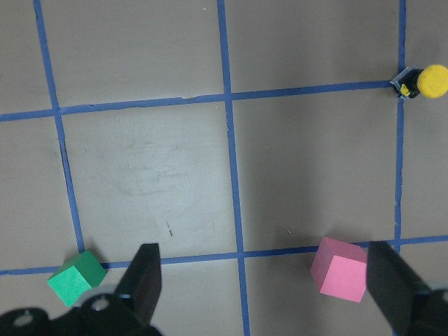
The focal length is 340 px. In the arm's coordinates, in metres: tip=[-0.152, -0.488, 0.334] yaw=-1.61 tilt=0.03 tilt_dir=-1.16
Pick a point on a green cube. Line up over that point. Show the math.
Green cube: pixel (81, 273)
Where the gripper would land: (245, 146)
Error right in the image ≈ -0.232 m
Error up in the image ≈ -0.168 m
Image right, in the arm's axes = (cos(yaw), sin(yaw)) = (cos(-1.61), sin(-1.61)) = (-0.039, -0.999)
Image up, in the arm's axes = (-sin(yaw), cos(yaw)) = (0.999, -0.039)
Move = error right * image right + error up * image up = -0.232 * (-0.039, -0.999) + (-0.168) * (0.999, -0.039) = (-0.159, 0.238) m
Target = tip + move = (-0.152, -0.488) + (-0.159, 0.238) = (-0.311, -0.250) m
Distance to move = sqrt((-0.159)^2 + 0.238^2) = 0.286 m
Lined up already (within 0.02 m)? 0.286 >= 0.02, so no
